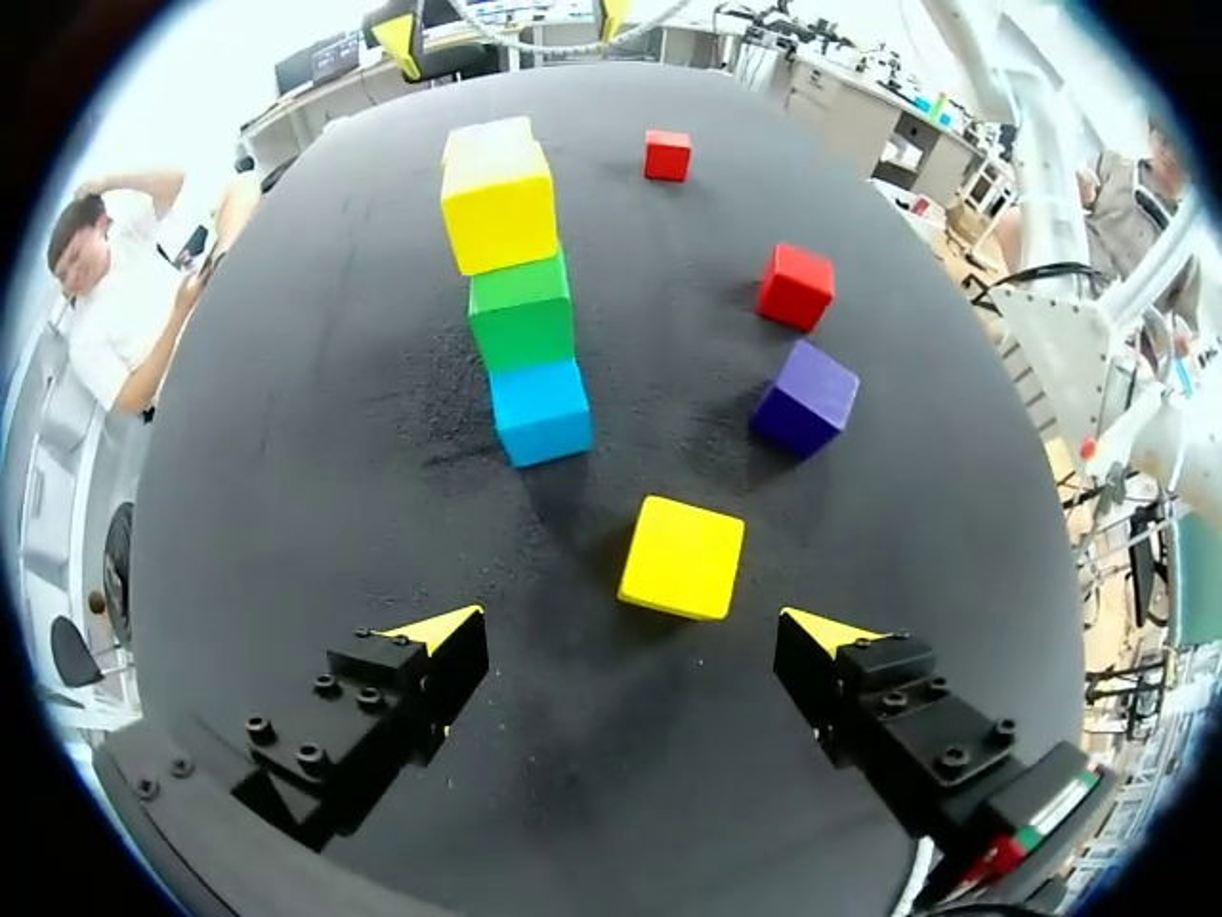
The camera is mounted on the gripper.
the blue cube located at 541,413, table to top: 0.032 metres.
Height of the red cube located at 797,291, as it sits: 0.030 metres.
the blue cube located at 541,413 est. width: 0.031 metres.
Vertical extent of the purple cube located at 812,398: 0.030 metres.
